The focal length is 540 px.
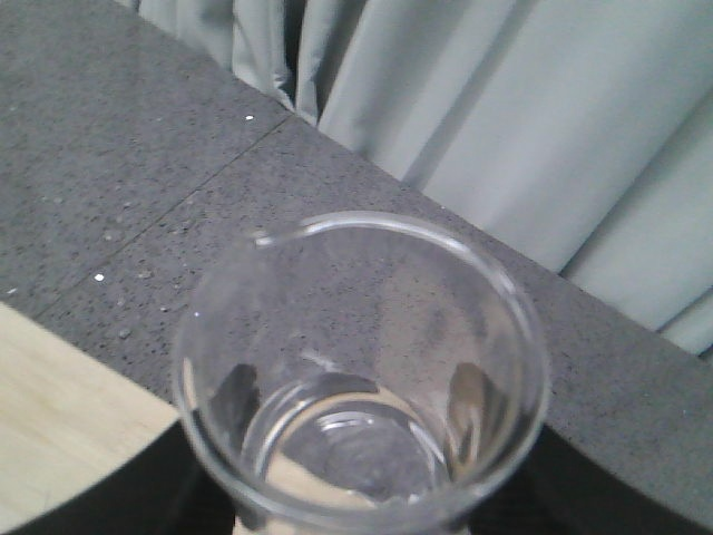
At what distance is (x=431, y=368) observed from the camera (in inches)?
3.98

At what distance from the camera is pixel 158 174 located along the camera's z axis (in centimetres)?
44.5

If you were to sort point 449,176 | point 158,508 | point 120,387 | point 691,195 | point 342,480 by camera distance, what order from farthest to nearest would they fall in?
point 449,176
point 691,195
point 120,387
point 342,480
point 158,508

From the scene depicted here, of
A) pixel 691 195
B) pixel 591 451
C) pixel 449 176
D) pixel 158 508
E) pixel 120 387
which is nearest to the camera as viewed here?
pixel 158 508

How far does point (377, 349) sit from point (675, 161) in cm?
45.9

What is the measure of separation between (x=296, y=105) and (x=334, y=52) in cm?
7.3

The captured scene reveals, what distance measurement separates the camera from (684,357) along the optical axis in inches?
21.07

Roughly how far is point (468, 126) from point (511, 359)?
0.463 meters

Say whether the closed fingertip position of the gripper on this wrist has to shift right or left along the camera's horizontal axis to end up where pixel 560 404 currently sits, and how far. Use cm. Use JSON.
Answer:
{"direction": "right", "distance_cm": 16.0}

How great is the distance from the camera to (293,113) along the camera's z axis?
22.16 inches

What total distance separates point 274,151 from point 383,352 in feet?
1.436

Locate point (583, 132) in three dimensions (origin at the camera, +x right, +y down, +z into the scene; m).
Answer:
(0.185, -0.103, 0.457)

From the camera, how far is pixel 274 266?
0.272 ft

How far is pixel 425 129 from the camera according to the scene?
0.538m

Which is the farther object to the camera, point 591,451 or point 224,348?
point 591,451

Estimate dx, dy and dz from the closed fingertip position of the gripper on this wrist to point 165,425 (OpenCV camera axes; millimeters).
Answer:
(-108, 61, 183)

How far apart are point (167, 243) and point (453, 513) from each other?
14.73 inches

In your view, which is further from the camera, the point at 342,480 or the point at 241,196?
the point at 241,196

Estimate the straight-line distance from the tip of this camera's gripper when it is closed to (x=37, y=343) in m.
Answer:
0.259

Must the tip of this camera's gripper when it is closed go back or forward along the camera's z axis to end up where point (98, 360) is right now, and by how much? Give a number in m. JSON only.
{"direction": "forward", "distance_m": 0.211}

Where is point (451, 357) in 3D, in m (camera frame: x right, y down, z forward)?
(0.017, 0.019, 0.100)

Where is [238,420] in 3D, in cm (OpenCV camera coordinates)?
(-2.0, 2.8, 9.2)

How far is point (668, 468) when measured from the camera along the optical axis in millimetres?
436

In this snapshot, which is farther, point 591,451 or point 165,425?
point 591,451

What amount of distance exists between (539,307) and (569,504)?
46.4 cm

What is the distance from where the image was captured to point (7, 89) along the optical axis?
44.5 centimetres

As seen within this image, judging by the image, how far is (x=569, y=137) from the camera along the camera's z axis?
0.465 meters
